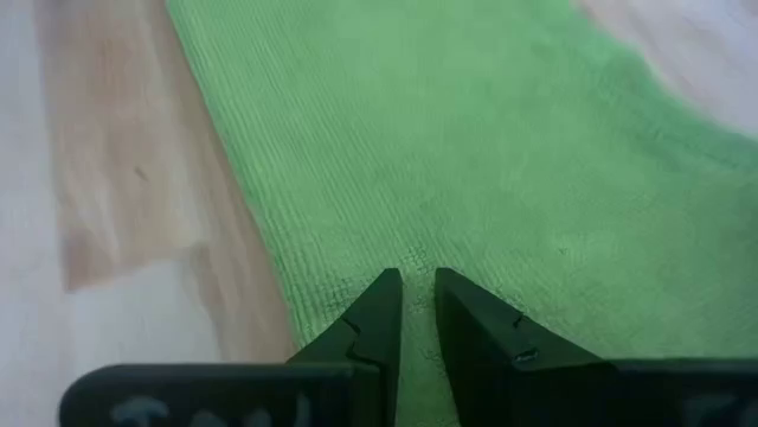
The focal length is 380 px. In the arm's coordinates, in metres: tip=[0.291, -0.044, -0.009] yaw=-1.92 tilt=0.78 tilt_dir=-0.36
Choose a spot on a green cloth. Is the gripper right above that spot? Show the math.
Green cloth: at (454, 135)
Going straight down, the gripper lands at: (416, 284)
Gap right in the image ≈ 0.016 m
Gap up in the image ≈ 0.054 m
Image right, in the arm's axes = (cos(yaw), sin(yaw)) = (cos(-1.92), sin(-1.92)) = (-0.342, -0.940)
Image up, in the arm's axes = (-sin(yaw), cos(yaw)) = (0.940, -0.342)
Move = gap right * image right + gap up * image up = 0.016 * (-0.342, -0.940) + 0.054 * (0.940, -0.342) = (0.045, -0.034) m
New position = tip + move = (0.291, -0.044) + (0.045, -0.034) = (0.336, -0.078) m
Length of the move = sqrt(0.045^2 + (-0.034)^2) = 0.056 m
Lined up (within 0.02 m)? 0.056 >= 0.02, so no
